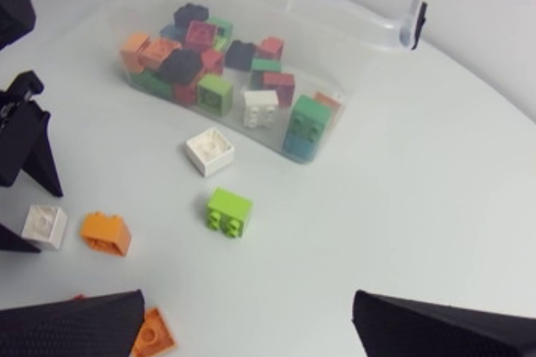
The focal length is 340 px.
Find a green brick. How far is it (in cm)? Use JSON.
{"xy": [228, 207], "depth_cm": 26.2}
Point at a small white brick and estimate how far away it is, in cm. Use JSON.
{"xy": [211, 152], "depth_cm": 29.8}
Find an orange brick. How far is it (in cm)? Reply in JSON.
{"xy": [154, 341], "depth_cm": 21.8}
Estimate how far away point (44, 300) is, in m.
0.241
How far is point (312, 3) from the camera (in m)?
0.164
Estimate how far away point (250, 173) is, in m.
0.315
